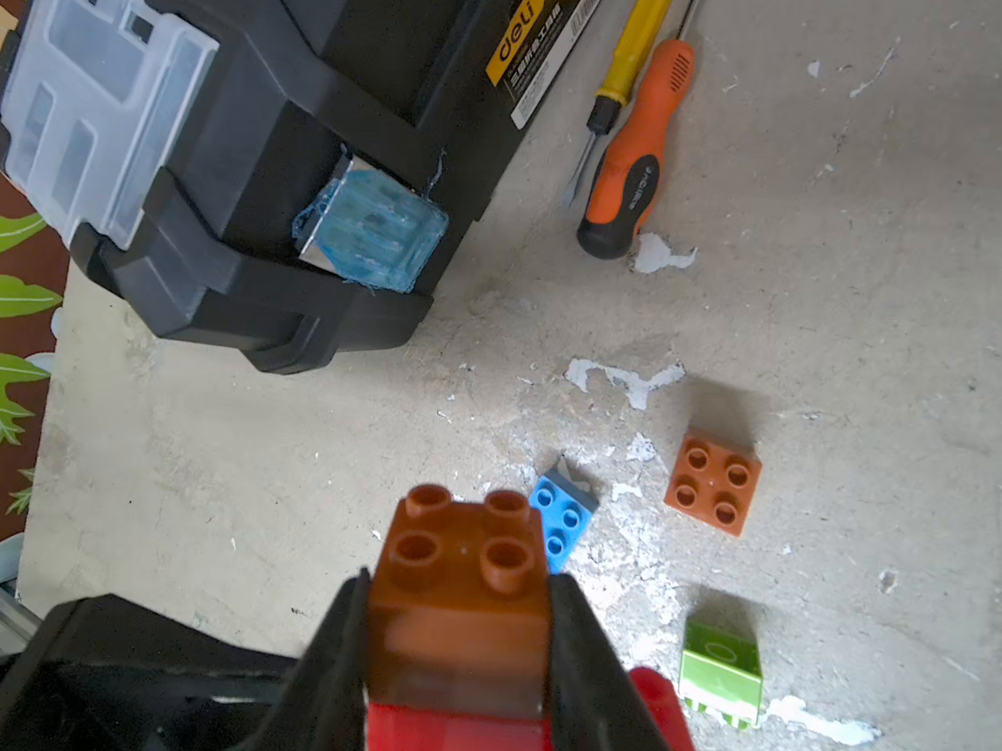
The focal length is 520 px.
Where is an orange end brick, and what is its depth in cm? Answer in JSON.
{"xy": [457, 603], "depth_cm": 8.5}
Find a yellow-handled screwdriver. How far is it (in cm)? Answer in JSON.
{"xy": [633, 48], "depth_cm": 28.3}
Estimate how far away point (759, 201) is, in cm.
26.5
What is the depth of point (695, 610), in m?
0.261
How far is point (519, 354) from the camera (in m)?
0.313
